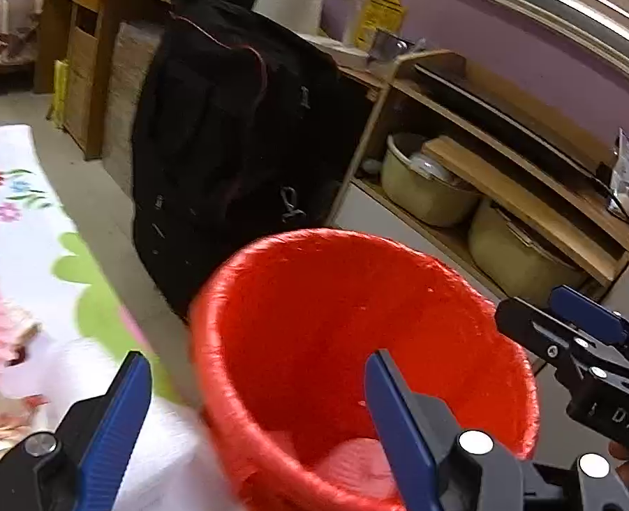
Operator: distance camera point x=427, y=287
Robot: 0.392 meters
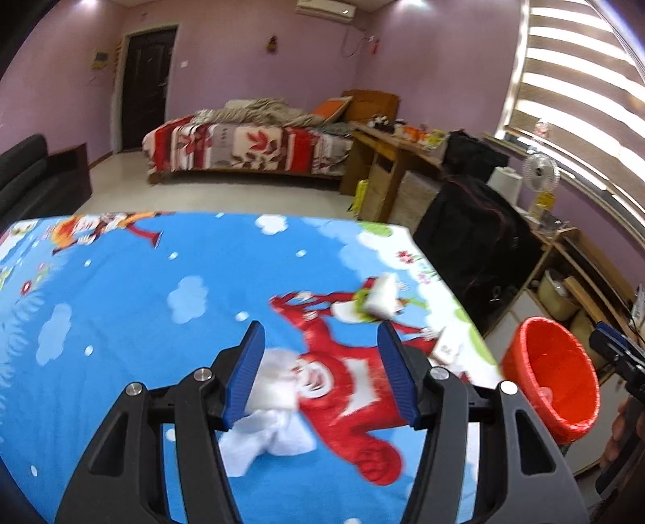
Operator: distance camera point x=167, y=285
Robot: 0.293 meters
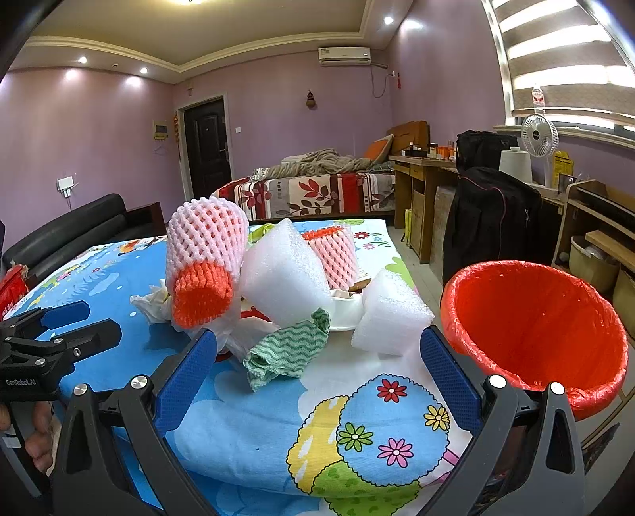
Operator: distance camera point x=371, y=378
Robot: 0.193 meters
